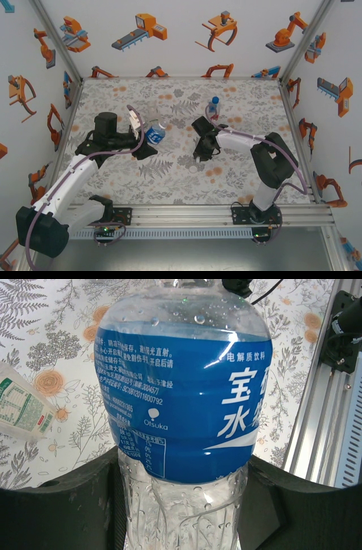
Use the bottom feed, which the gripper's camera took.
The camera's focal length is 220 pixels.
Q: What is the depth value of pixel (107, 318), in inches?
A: 2.7 inches.
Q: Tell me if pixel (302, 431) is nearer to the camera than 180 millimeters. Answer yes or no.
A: No.
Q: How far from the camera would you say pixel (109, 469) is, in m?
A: 0.094 meters.
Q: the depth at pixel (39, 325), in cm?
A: 35.0 centimeters.
